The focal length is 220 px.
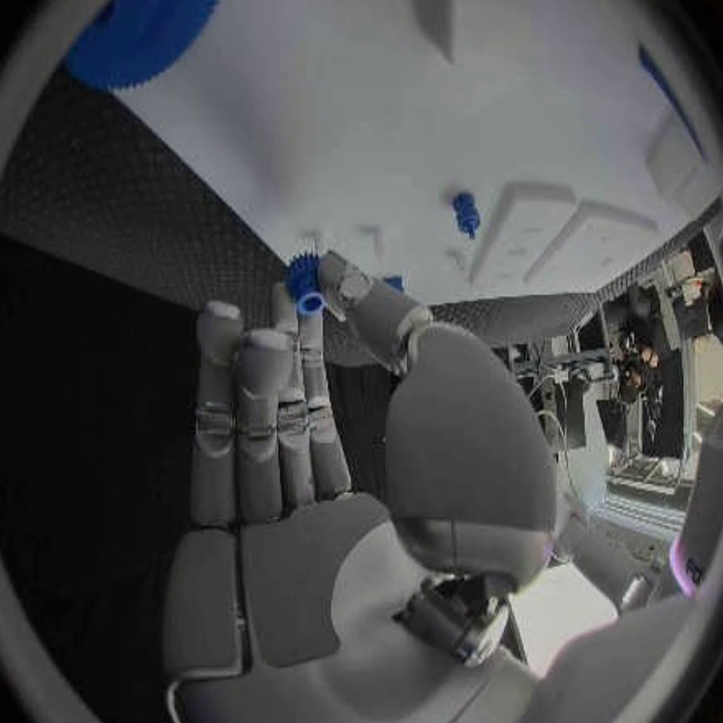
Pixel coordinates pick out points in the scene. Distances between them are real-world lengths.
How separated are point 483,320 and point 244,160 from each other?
36.5cm

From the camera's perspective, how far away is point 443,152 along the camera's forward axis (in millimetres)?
85

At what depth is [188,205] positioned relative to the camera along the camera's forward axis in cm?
9.4

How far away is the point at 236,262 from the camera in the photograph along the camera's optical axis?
15.8cm

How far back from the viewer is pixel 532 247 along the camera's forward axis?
141 millimetres

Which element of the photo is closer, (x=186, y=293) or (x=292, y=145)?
(x=292, y=145)

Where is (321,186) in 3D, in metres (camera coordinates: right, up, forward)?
(-0.020, 0.074, 0.102)

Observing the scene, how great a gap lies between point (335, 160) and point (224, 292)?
167mm

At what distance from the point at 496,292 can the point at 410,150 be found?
7.92 inches

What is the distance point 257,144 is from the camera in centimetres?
7.3

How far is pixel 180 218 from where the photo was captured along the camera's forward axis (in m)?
0.10

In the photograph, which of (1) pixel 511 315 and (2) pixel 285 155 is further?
(1) pixel 511 315

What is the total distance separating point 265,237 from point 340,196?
0.184 feet

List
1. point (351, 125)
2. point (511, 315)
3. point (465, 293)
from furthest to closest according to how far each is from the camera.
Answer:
point (511, 315) > point (465, 293) > point (351, 125)

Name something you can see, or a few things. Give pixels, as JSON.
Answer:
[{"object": "large blue gear", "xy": [145, 23]}]

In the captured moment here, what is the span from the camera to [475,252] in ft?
0.54

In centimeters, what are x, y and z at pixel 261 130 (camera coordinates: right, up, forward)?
(-4.1, 7.7, 6.8)

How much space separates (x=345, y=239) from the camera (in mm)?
146
